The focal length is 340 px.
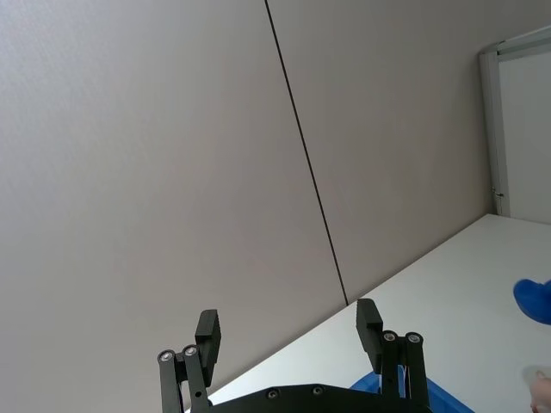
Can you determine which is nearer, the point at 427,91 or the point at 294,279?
the point at 294,279

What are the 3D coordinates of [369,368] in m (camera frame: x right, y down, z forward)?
(0.133, 0.239, 0.481)

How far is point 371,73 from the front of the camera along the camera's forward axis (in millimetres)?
572

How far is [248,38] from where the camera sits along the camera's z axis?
47.3cm

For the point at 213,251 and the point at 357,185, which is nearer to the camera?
the point at 213,251

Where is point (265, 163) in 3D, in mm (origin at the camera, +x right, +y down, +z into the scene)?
(-17, -58, 510)

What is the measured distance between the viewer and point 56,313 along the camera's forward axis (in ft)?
1.336

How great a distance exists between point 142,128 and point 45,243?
0.586 ft

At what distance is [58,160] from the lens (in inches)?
15.42

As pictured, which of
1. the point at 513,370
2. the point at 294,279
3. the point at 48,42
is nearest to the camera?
the point at 48,42

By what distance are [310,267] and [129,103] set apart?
36.7 centimetres

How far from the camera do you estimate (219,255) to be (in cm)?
49.7

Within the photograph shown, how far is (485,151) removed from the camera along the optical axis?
73.1cm

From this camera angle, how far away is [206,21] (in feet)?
1.460

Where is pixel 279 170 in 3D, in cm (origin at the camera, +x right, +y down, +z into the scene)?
(0.4, -4.7, 52.2)

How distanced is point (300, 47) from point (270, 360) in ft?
1.616

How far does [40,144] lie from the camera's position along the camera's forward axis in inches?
15.02

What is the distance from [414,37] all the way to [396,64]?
0.065 m

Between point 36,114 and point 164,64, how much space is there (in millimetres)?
157

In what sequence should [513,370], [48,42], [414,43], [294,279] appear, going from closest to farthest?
[48,42]
[513,370]
[294,279]
[414,43]

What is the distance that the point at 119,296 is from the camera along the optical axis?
1.442 feet

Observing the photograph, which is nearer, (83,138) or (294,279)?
(83,138)

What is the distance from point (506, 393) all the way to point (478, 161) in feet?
1.595
